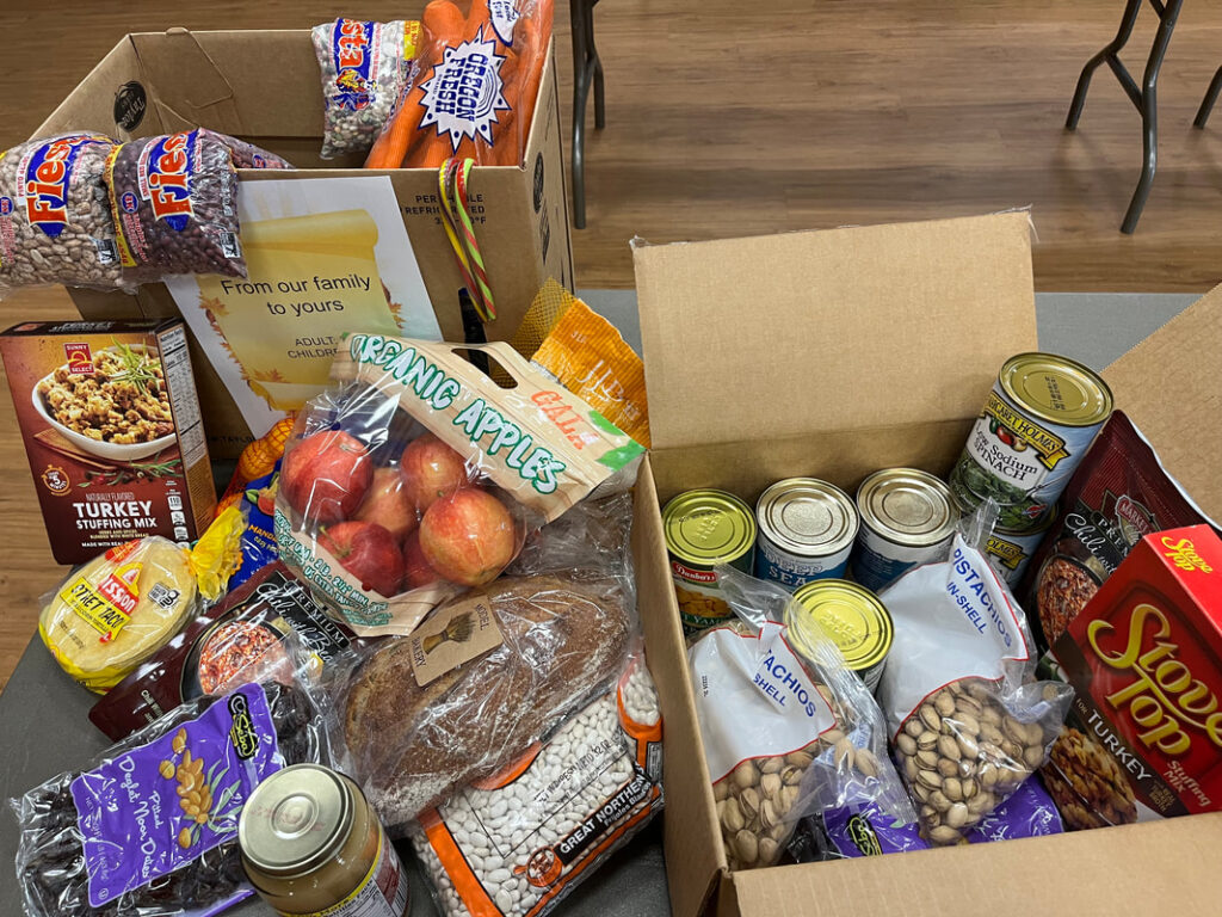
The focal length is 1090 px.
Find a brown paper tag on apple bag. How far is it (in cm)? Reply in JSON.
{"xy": [498, 417], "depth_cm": 78.5}
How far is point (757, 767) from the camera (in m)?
0.699
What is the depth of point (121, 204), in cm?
80.8
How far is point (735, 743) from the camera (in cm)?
70.7
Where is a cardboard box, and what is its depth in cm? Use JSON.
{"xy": [291, 128], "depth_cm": 106.1}
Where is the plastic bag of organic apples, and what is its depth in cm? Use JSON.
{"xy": [430, 473], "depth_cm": 79.6}
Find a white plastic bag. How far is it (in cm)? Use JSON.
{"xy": [963, 694], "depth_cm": 73.1}
